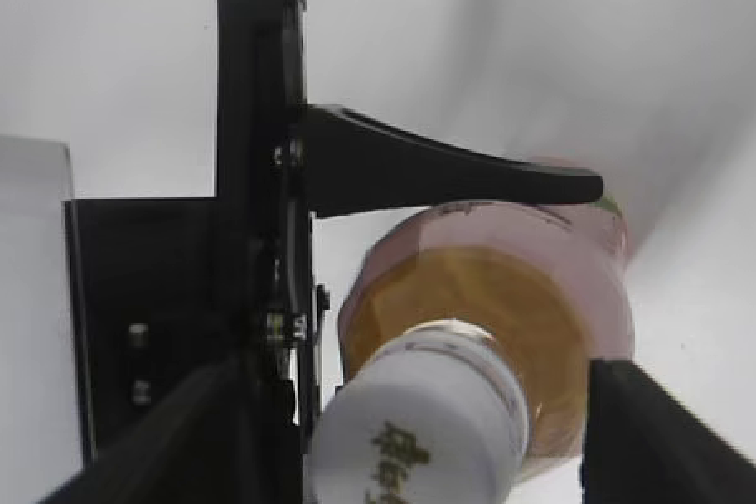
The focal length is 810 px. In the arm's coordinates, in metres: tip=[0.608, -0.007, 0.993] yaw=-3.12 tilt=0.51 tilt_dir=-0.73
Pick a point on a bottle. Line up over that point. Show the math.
Bottle: pixel (476, 315)
Where the gripper would land: (412, 422)
Gap right in the picture ≈ 0.001 m
Gap up in the picture ≈ 0.012 m
Picture right, in the arm's axes = (cos(yaw), sin(yaw)) = (cos(-3.12), sin(-3.12)) = (-1.000, -0.022)
Picture up, in the arm's axes = (-sin(yaw), cos(yaw)) = (0.022, -1.000)
Move = gap right × picture right + gap up × picture up = 0.001 × (-1.000, -0.022) + 0.012 × (0.022, -1.000) = (-0.001, -0.012) m
New position = tip + move = (0.608, -0.007) + (-0.001, -0.012) = (0.607, -0.019) m
Length of the move = √((-0.001)² + (-0.012)²) = 0.012 m
Lined up to begin with (within 0.02 m)? 0.012 < 0.02, so yes
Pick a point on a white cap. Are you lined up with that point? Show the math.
White cap: pixel (418, 448)
Where the gripper would land: (412, 422)
Gap right in the picture ≈ 0.007 m
Gap up in the picture ≈ 0.002 m
Picture right, in the arm's axes = (cos(yaw), sin(yaw)) = (cos(-3.12), sin(-3.12)) = (-1.000, -0.022)
Picture up, in the arm's axes = (-sin(yaw), cos(yaw)) = (0.022, -1.000)
Move = gap right × picture right + gap up × picture up = 0.007 × (-1.000, -0.022) + 0.002 × (0.022, -1.000) = (-0.007, -0.002) m
New position = tip + move = (0.608, -0.007) + (-0.007, -0.002) = (0.601, -0.009) m
Length of the move = √((-0.007)² + (-0.002)²) = 0.007 m
Lined up (within 0.02 m)? 0.007 < 0.02, so yes
